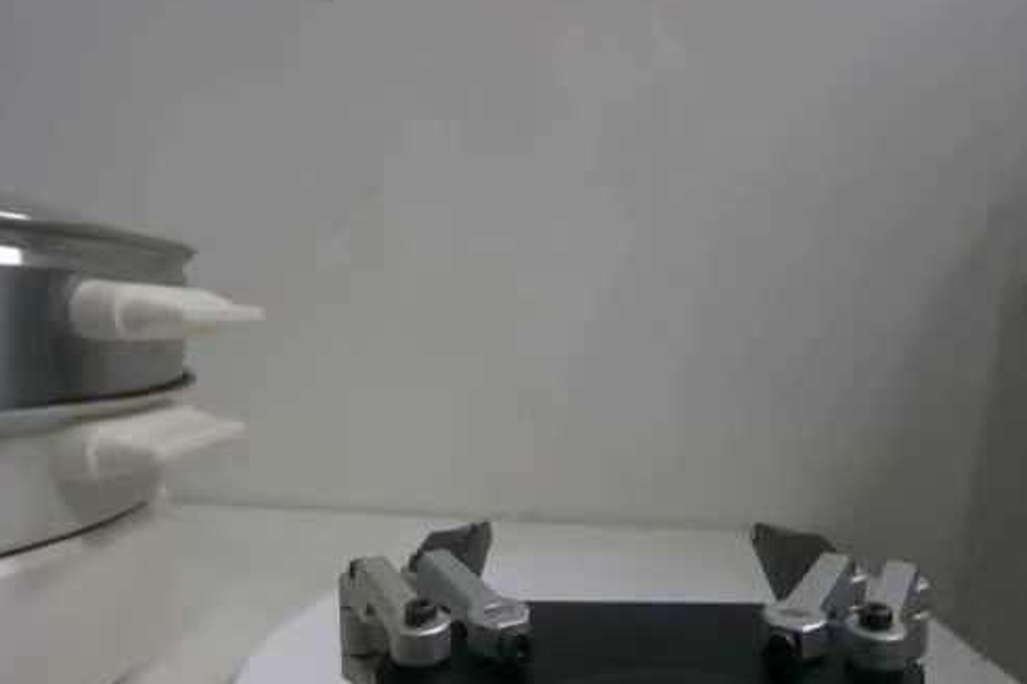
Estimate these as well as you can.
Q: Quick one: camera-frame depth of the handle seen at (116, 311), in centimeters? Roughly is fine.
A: Depth: 27 centimeters.
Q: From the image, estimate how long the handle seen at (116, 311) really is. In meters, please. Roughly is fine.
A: 0.09 meters end to end.
